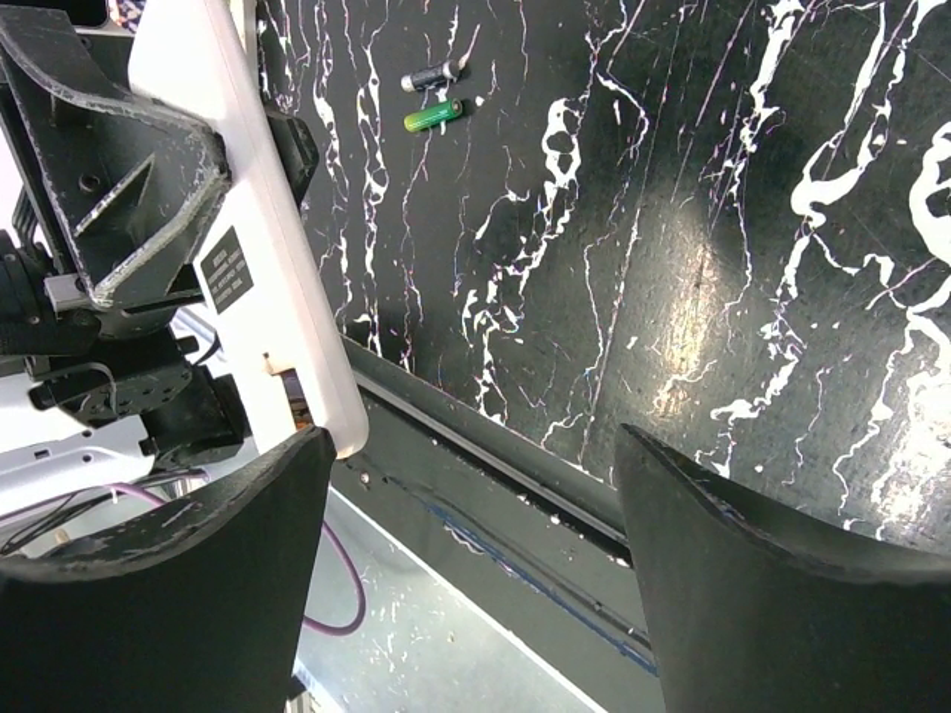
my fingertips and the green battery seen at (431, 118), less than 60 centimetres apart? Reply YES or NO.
YES

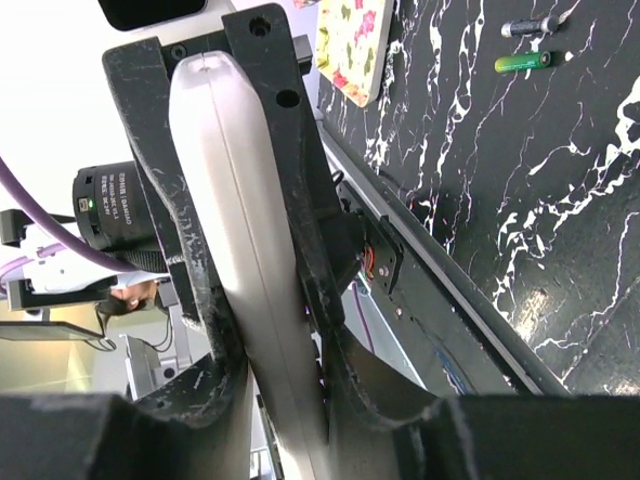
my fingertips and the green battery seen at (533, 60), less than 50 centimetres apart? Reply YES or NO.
YES

